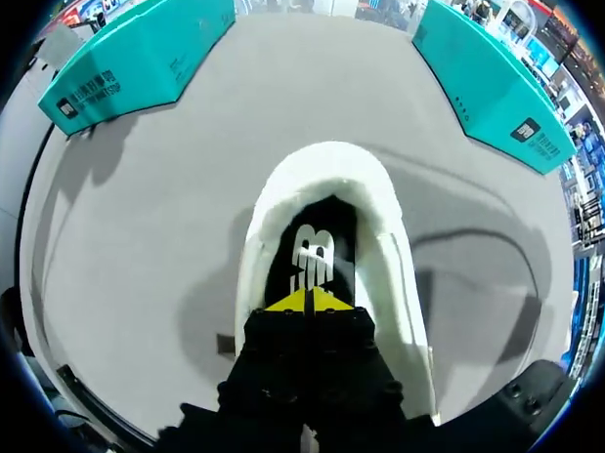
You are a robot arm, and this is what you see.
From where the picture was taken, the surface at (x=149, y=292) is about 150 mm away.
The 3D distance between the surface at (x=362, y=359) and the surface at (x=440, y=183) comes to 208 mm.
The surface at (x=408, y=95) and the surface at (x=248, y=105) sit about 217 mm from each other.
